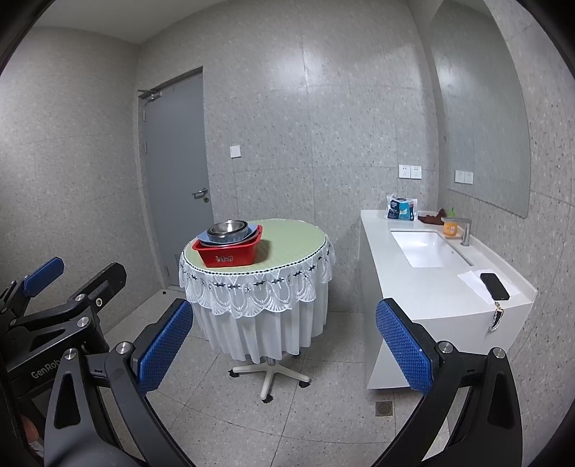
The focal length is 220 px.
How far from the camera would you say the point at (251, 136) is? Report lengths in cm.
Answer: Maybe 150.1 centimetres.
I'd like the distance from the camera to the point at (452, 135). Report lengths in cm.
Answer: Roughly 94.1 centimetres from the viewpoint.
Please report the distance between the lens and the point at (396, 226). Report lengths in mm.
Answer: That's 1161 millimetres.
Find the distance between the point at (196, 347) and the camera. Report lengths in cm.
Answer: Its depth is about 141.4 centimetres.
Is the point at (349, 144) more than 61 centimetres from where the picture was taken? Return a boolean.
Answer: True
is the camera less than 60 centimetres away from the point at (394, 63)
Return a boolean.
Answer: False
